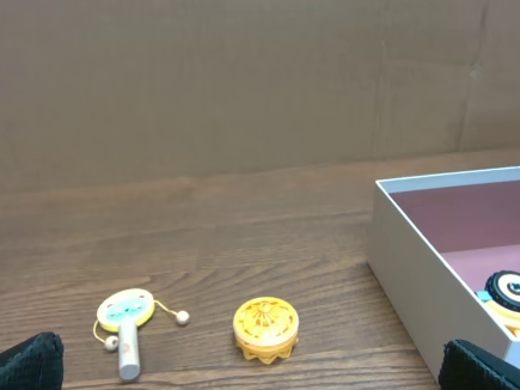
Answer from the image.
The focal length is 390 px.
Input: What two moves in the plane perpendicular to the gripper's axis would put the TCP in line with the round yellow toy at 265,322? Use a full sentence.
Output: It's 0.4 inches right and 5.4 inches down in the gripper's frame.
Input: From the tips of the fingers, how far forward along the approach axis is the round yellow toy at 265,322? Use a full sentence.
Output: Ignoring sideways offset, the round yellow toy at 265,322 is ahead of the fingertips along the approach axis by 6.5 inches.
